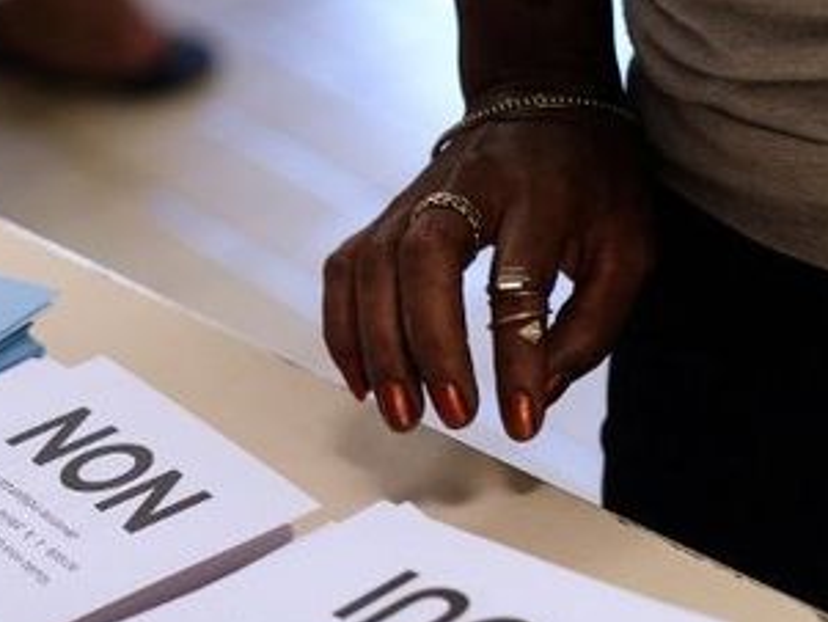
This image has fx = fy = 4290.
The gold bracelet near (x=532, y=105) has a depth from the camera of 1.5 m.
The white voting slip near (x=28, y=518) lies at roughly 1.3 m from the camera.
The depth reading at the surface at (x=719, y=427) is 1.5 m.
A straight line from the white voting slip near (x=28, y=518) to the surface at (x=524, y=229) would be 0.2 m long.
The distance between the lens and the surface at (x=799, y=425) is 1.5 m.
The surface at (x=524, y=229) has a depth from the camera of 1.4 m.
